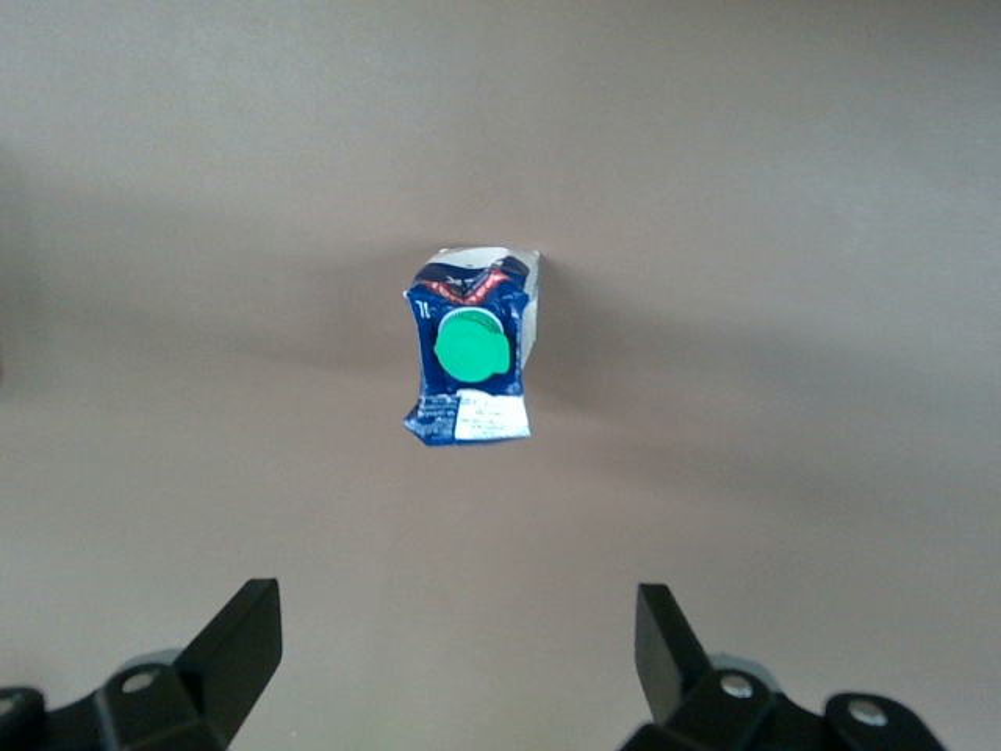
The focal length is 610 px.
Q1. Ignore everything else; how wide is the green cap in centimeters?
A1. 3.3 cm

